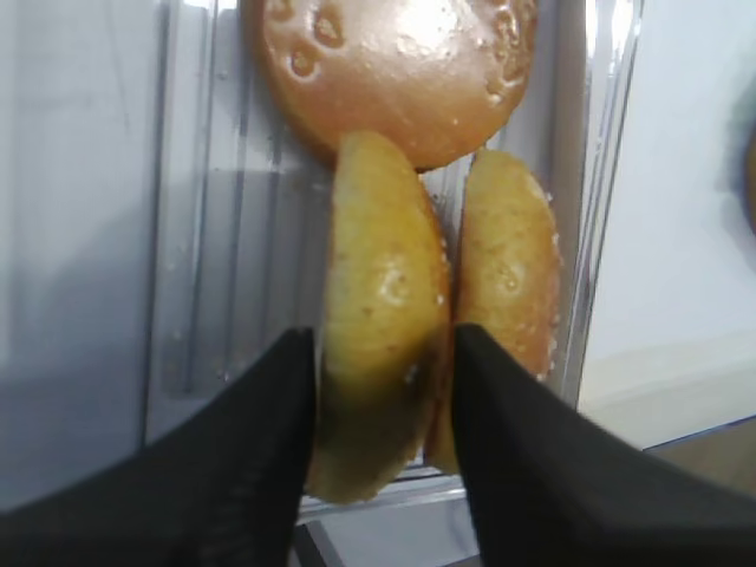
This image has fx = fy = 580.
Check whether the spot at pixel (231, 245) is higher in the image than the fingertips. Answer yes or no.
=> Yes.
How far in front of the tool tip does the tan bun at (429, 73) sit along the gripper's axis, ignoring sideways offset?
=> Roughly 77 millimetres.
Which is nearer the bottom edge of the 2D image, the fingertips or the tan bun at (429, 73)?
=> The fingertips.
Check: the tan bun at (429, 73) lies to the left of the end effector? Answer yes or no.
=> No.
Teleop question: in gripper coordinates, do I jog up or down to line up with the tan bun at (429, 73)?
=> Up.
